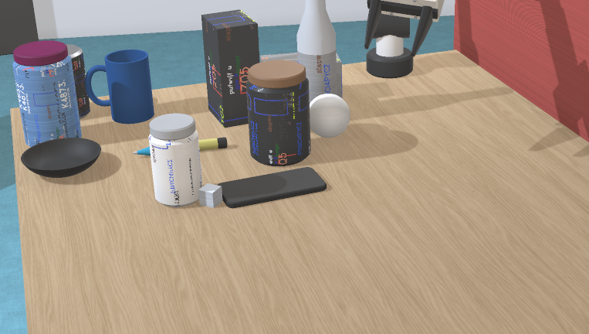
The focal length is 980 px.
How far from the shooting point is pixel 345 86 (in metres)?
1.695

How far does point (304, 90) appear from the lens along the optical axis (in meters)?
1.377

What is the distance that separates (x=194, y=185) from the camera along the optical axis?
1.299 meters

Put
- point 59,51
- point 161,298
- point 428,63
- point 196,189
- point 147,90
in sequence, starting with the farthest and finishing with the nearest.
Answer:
point 428,63 → point 147,90 → point 59,51 → point 196,189 → point 161,298

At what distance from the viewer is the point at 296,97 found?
1.367 m

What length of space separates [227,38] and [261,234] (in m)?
0.385

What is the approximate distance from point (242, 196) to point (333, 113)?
0.229 m

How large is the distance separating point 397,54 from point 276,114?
427mm

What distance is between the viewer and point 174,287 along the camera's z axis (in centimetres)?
112.5

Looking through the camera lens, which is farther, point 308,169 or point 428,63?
point 428,63

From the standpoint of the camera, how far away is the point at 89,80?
1.573 metres

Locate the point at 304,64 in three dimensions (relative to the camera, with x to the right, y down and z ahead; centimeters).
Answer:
(1.5, -15.7, 150.8)

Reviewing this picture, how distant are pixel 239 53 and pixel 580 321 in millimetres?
695

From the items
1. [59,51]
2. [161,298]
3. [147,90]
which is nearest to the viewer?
[161,298]

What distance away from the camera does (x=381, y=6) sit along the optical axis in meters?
1.340

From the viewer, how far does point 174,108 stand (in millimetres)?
1629

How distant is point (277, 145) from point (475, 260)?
363 millimetres

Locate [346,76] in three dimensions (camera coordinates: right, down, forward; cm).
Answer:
(9.3, -16.1, 174.0)

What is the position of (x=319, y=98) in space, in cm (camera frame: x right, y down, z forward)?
(3.7, -10.2, 147.1)

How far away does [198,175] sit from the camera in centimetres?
130.0

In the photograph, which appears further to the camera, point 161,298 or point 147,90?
point 147,90

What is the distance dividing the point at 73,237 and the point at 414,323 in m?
0.458

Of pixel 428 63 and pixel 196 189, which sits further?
pixel 428 63
